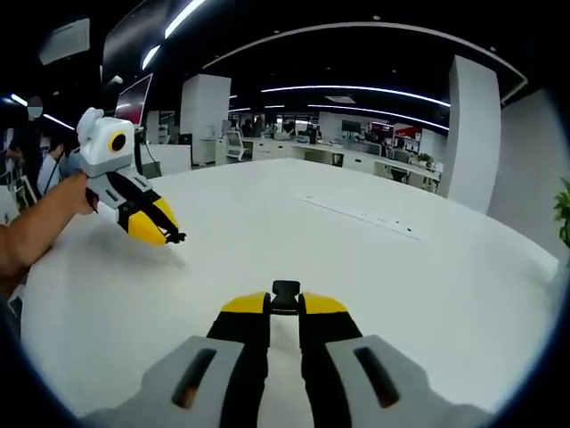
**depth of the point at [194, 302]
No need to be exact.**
Looks like 151 millimeters.

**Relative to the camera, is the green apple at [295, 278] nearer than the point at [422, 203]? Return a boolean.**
I don't see any green apple in this image.

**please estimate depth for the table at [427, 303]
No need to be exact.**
About 153 millimeters.

